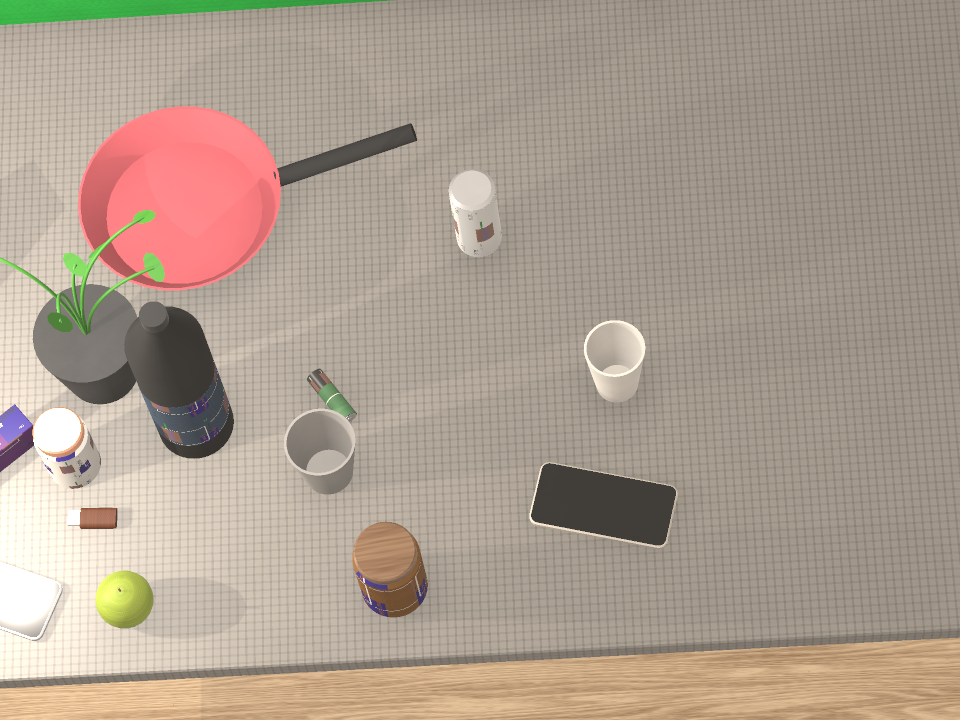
- the battery at 330,394 distance to camera: 3.7 meters
- camera range to the spot at pixel 278,352: 3.8 meters
- the phone at 603,505 distance to camera: 3.6 meters
- the spot at pixel 509,307 depth (from camera): 3.8 meters
- measured depth of the spot at pixel 346,473: 3.6 meters
